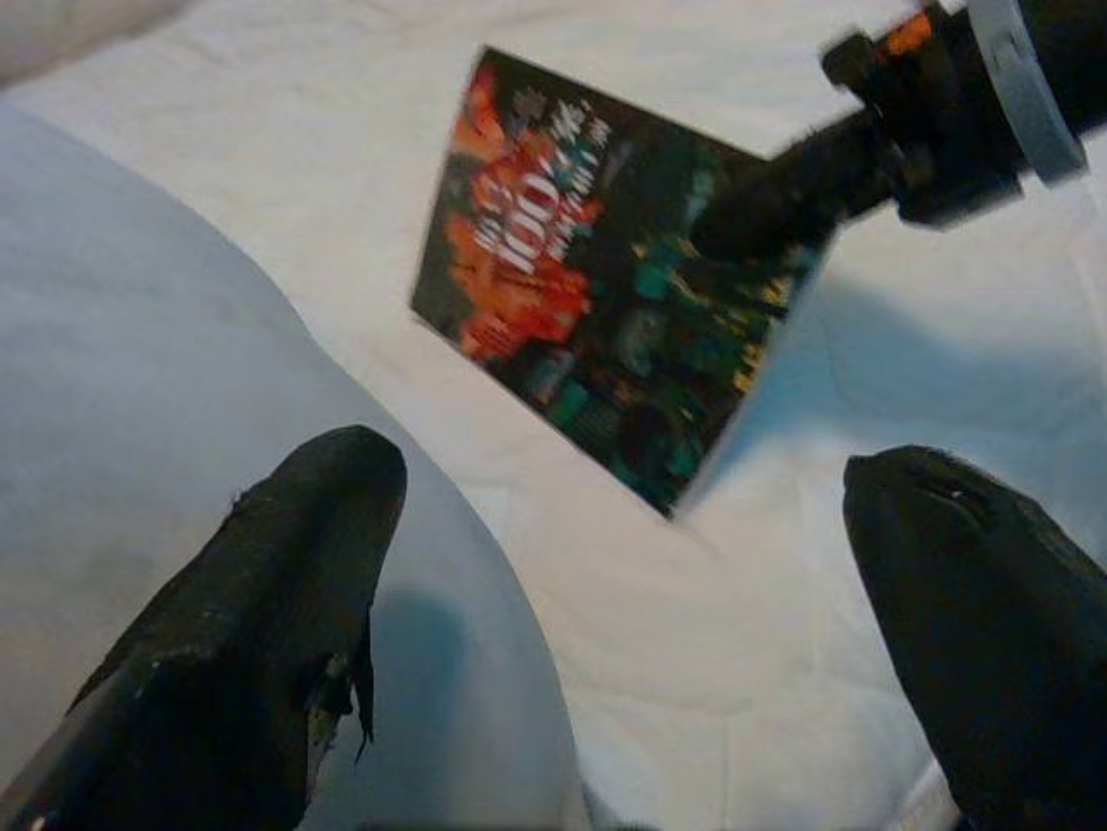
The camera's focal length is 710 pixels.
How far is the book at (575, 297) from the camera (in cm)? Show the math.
True size: about 14.6 cm
Edges: (522, 399), (668, 122)
Size in the image = sqrt((668 - 522)^2 + (399 - 122)^2) = 313 px
Distance from the camera = focal length * true size / size in the image = 710 * 14.6 / 313 = 33.1 cm
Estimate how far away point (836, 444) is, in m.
0.307
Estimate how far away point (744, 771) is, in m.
0.246
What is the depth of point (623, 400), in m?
0.320
